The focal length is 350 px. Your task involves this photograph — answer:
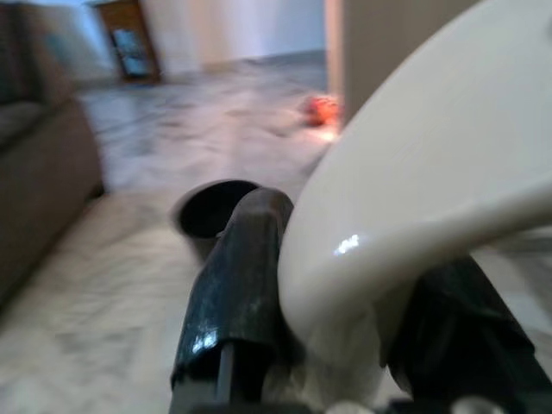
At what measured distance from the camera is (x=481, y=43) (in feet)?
0.20

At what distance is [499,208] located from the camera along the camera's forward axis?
0.05m

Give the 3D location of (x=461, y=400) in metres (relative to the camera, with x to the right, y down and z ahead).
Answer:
(0.036, 0.038, 0.068)

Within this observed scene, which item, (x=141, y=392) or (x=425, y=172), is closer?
(x=425, y=172)

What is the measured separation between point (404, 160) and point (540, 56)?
0.081 feet

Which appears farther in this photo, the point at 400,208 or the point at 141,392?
the point at 141,392

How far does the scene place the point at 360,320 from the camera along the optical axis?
0.223ft

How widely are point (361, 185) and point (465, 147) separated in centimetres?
1.8

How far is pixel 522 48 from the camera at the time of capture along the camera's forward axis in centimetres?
5.6

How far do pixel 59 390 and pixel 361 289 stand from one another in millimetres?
1114

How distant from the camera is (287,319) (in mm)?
67

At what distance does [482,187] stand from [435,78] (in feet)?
0.08

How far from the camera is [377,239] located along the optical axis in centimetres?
6.1

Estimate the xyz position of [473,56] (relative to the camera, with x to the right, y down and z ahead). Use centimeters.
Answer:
(3.4, -2.6, 6.1)

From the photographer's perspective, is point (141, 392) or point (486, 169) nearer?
point (486, 169)

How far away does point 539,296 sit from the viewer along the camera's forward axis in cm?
90.8

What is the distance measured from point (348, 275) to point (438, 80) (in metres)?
0.04

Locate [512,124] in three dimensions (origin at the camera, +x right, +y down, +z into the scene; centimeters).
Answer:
(3.6, -1.2, 5.2)

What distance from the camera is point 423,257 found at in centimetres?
5.8

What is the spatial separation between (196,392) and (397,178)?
0.176 feet

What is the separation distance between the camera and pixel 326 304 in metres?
0.07
